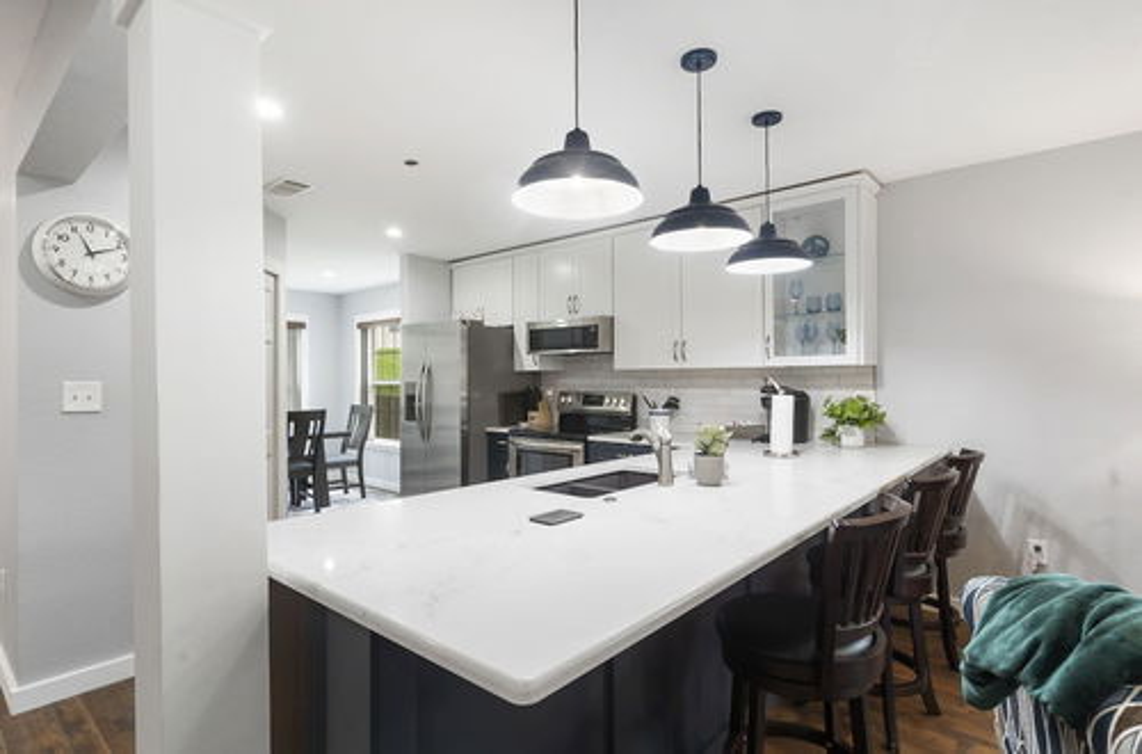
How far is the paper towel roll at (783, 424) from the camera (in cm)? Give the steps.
Endpoints: (782, 392), (781, 456)
Real span: about 33.0 cm
Span in pixels = sqrt((782 - 781)^2 + (456 - 392)^2) = 64 px
Focal length: about 580 px
Depth = focal length * real span / span in pixels = 580 * 33.0 / 64 = 299.1 cm
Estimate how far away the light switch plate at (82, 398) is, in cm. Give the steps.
Endpoints: (61, 397), (103, 397)
Real span: about 18.6 cm
Span in pixels = 103 - 61 = 42 px
Depth = focal length * real span / span in pixels = 580 * 18.6 / 42 = 256.9 cm
